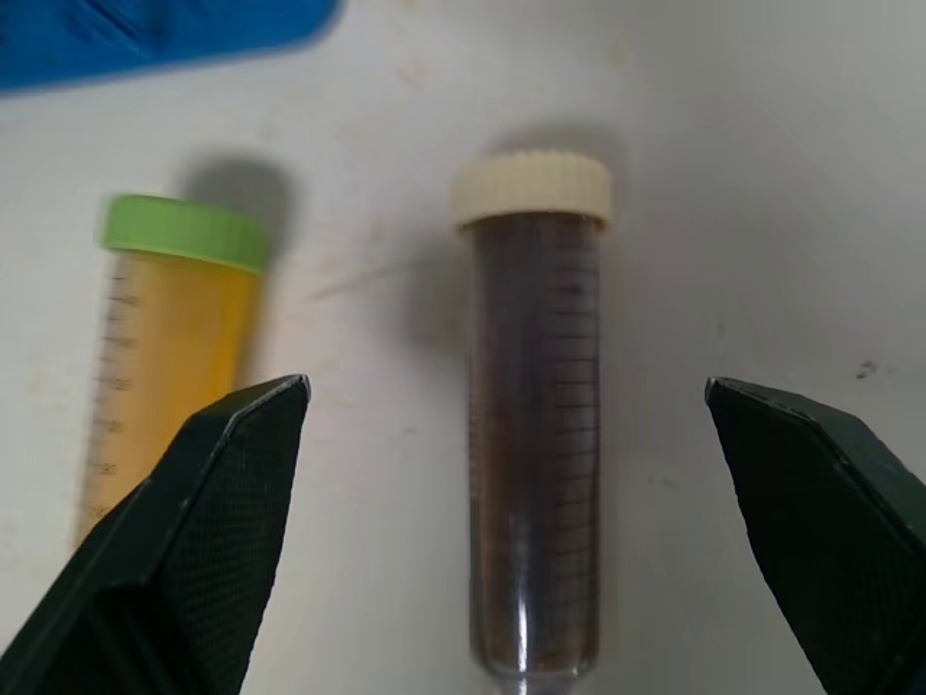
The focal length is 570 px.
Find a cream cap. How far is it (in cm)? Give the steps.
Location: (523, 181)
Edges: (453, 188), (611, 188)
Span in pixels = 611 − 453 = 158 px
Actual span ≈ 3.2 cm
Depth = focal length × actual span ÷ span in pixels = 570 × 3.2 ÷ 158 = 11.5 cm
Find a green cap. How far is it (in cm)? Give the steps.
Location: (142, 223)
Edges: (183, 257), (192, 203)
Span in pixels = √((192 − 183)² + (257 − 203)²) = 55 px
Actual span ≈ 1.1 cm
Depth = focal length × actual span ÷ span in pixels = 570 × 1.1 ÷ 55 = 11.4 cm
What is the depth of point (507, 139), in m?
0.132
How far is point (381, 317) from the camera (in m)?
0.133
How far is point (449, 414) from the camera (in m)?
0.129
